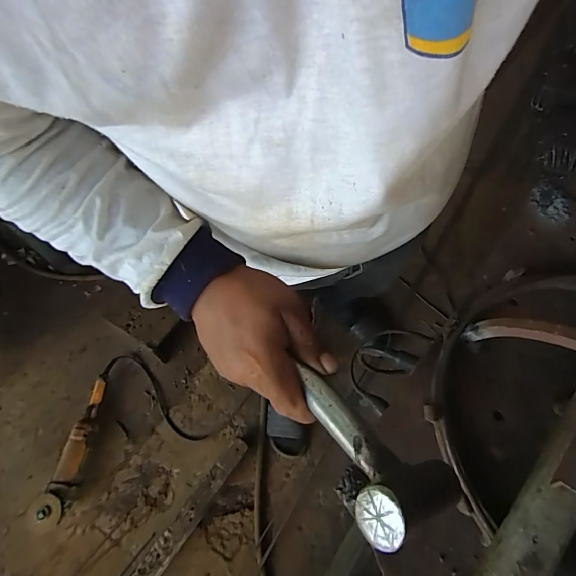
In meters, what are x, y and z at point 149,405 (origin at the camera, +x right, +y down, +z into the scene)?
(-0.388, 0.330, 1.172)

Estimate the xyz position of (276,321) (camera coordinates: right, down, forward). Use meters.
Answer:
(-0.007, 0.024, 0.292)

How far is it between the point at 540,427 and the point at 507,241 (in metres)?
0.158

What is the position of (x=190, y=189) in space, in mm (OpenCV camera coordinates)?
(-71, -74, 297)

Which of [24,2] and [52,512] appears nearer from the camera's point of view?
[24,2]

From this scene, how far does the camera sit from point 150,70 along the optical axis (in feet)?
0.590

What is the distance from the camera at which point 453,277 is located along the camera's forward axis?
1.205m

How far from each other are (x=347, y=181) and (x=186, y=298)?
6.24 inches

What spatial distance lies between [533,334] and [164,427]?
1067mm

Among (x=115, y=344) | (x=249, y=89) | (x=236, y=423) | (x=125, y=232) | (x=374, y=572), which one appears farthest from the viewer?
(x=115, y=344)

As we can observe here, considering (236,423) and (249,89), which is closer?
(249,89)

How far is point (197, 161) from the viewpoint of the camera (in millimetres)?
266

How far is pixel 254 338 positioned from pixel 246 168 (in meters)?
0.115

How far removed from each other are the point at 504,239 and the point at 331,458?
856 millimetres

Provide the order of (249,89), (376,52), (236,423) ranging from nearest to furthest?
(376,52)
(249,89)
(236,423)

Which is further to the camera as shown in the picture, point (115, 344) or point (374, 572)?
point (115, 344)

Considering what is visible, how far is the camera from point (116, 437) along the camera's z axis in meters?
1.140

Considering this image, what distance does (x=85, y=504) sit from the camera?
1.072 m

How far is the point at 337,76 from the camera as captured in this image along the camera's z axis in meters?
0.178

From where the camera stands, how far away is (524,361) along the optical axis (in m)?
0.321

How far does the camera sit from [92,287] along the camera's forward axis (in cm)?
133.0

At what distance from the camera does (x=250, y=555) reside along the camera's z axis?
1.002m

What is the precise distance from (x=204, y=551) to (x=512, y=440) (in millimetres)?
958
